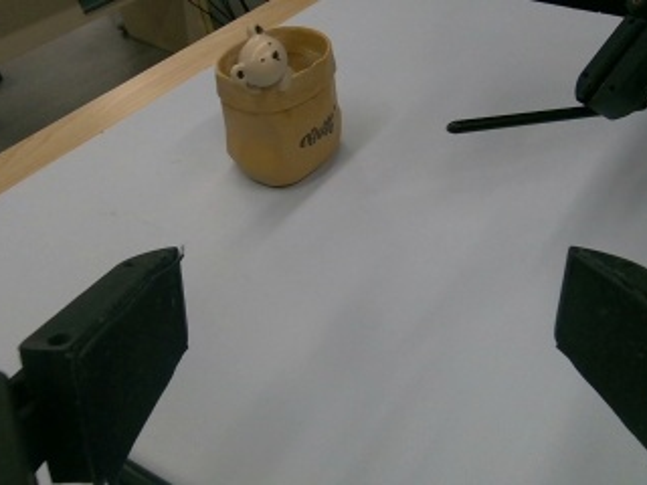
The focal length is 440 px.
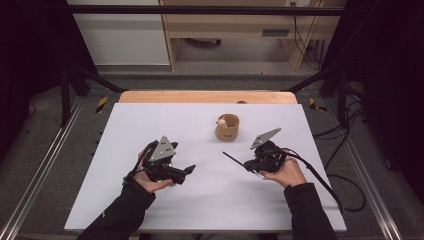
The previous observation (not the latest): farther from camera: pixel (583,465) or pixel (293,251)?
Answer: pixel (293,251)
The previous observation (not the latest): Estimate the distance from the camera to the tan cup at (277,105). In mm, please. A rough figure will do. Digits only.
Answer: 263
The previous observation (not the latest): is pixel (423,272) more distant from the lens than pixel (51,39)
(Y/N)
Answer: N
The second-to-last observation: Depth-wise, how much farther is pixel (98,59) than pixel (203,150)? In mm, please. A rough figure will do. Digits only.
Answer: 1465
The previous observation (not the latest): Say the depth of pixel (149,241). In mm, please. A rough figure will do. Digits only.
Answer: 291
